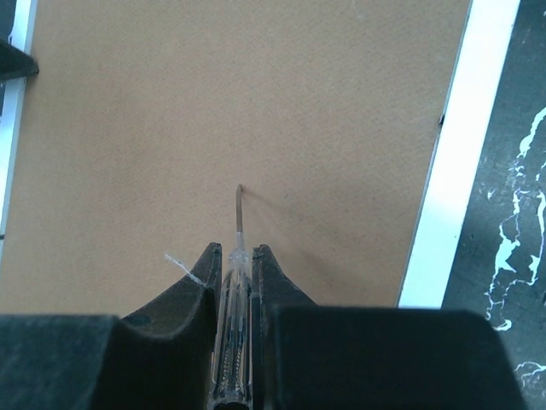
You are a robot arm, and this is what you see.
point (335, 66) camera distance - 19.5 centimetres
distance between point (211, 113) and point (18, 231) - 20.0 centimetres
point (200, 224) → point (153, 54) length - 11.7 centimetres
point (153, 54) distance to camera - 24.1 centimetres
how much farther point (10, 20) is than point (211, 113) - 10.4 centimetres
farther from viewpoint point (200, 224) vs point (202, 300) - point (200, 224)
